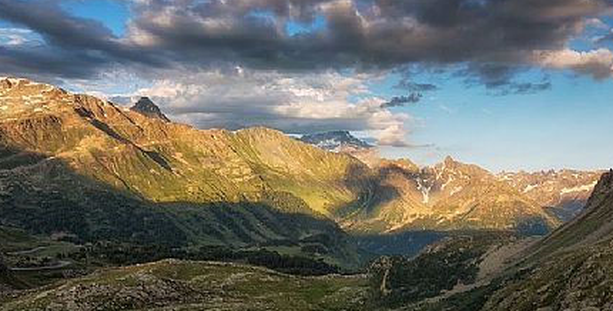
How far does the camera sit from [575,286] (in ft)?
221

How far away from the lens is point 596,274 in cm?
6572

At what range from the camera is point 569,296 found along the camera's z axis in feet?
207

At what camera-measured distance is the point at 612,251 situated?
7179cm

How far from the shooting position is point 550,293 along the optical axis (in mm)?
72506

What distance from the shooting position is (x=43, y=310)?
82.6 meters
